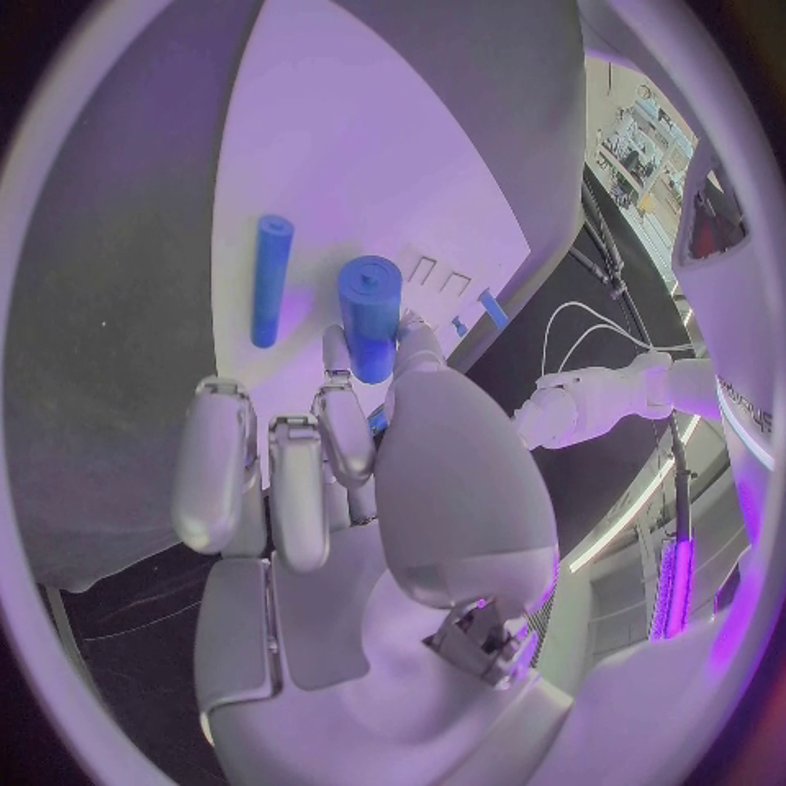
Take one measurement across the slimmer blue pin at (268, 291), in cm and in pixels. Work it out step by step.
True span ≈ 4.9 cm
Opposite edges: (262, 348), (277, 216)
Span in pixels = √((277 − 262)² + (348 − 216)²) = 133 px
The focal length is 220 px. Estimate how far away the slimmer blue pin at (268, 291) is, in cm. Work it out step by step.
Depth = focal length × true span / span in pixels = 220 × 4.9 / 133 = 8.1 cm
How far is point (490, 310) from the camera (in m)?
0.25
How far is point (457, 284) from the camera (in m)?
0.17
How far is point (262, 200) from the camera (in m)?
0.06
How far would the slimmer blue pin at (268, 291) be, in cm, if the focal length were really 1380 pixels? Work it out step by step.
Depth = focal length × true span / span in pixels = 1380 × 4.9 / 133 = 50.8 cm
